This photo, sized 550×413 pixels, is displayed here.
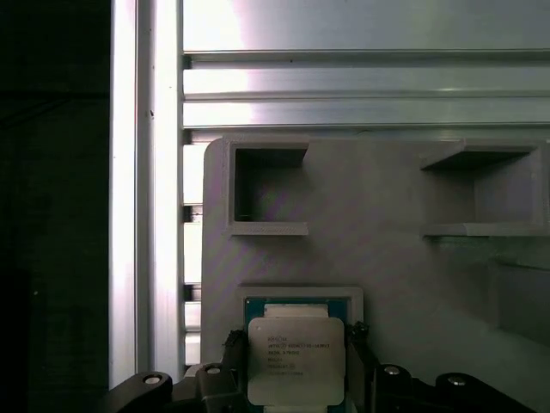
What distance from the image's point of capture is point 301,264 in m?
0.168

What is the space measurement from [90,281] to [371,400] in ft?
3.502

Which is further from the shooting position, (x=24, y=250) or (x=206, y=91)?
(x=24, y=250)

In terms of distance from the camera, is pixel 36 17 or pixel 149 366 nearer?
pixel 149 366

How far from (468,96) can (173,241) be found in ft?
0.567

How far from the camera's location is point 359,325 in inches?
5.94

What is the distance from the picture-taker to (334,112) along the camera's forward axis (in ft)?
0.584

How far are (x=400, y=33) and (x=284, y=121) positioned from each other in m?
0.079

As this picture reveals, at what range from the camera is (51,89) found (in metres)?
1.021

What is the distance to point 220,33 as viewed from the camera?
0.588 ft

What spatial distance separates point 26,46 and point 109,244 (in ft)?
3.950

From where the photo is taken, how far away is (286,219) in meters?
0.169

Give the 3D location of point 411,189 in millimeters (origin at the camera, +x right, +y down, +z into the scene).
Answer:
(68, -11, 169)

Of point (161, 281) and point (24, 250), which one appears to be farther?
point (24, 250)

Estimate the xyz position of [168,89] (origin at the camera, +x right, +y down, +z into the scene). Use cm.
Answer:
(-5.5, -6.3, 17.7)

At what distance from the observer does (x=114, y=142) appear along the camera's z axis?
175mm

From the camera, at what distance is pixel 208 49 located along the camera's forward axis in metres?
0.179

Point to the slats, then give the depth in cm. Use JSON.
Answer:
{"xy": [344, 81], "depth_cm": 17.9}
